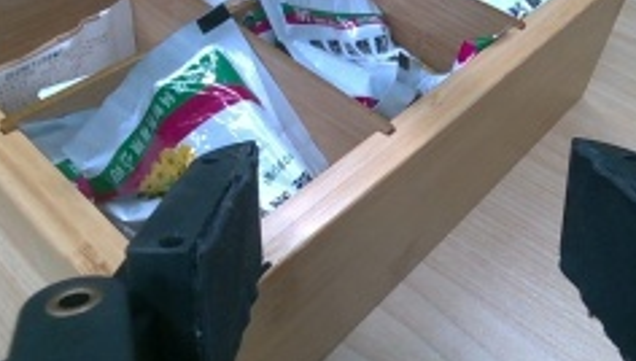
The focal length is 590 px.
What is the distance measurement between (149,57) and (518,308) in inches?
5.81

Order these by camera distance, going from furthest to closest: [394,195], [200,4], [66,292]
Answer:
1. [200,4]
2. [394,195]
3. [66,292]

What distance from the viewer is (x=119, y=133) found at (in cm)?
15.1

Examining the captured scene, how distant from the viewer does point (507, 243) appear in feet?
0.731

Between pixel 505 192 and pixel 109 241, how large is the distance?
0.162 metres

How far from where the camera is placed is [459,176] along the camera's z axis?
19.6 centimetres

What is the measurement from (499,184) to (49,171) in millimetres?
170

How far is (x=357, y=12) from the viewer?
0.716ft

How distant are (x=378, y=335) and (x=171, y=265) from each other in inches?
5.62

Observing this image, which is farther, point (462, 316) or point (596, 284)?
point (462, 316)

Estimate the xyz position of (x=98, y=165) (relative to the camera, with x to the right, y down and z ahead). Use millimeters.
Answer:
(-55, -4, 152)

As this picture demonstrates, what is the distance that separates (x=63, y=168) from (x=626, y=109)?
246 millimetres

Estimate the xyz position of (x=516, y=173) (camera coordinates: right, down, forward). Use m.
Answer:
(0.085, -0.003, 0.245)

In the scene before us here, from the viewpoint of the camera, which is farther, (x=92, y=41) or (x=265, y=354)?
(x=92, y=41)

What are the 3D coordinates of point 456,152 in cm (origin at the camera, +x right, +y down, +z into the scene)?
(4.3, -0.9, 17.9)

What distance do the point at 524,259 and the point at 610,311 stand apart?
0.139 meters

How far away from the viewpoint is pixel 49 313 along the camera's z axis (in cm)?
6.5

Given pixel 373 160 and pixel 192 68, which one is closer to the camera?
pixel 373 160

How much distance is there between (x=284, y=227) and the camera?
0.136m

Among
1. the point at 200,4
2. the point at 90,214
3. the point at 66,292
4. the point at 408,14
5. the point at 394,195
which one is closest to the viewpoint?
the point at 66,292

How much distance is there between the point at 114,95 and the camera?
0.150 metres

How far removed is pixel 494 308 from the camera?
0.674 feet

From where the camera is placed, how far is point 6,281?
21.3 centimetres
